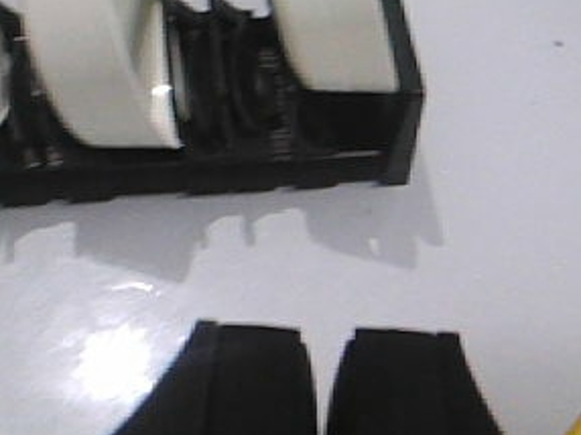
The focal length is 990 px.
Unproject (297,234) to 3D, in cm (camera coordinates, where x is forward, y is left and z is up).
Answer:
(52.6, -0.4, -0.9)

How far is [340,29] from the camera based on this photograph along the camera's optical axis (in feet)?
1.526

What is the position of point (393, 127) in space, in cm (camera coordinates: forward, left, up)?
(51.8, -5.4, 4.7)

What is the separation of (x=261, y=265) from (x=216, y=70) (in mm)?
117

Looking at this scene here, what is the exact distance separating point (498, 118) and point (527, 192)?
0.173 feet

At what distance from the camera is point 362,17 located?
1.504 ft

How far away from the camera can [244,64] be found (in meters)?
0.558

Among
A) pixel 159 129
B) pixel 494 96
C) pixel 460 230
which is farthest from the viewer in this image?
pixel 494 96

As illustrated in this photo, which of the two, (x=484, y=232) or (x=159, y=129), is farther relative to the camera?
(x=484, y=232)

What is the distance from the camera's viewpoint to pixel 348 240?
526 mm

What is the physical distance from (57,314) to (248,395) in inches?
16.06

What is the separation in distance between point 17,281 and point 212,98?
140mm

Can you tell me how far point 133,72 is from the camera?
45.4 centimetres

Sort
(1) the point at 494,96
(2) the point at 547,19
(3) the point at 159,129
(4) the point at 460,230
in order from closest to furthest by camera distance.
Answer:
(3) the point at 159,129
(4) the point at 460,230
(1) the point at 494,96
(2) the point at 547,19

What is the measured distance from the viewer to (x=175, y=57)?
541 mm

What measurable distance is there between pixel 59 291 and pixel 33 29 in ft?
0.427

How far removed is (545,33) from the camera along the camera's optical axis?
618mm

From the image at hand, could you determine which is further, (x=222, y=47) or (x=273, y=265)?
(x=222, y=47)

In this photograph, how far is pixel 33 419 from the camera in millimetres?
464

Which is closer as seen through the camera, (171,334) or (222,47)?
(171,334)

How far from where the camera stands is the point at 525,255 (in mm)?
526

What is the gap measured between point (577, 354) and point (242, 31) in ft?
0.836

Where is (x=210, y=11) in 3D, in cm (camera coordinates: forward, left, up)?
(57.2, 4.6, 11.9)
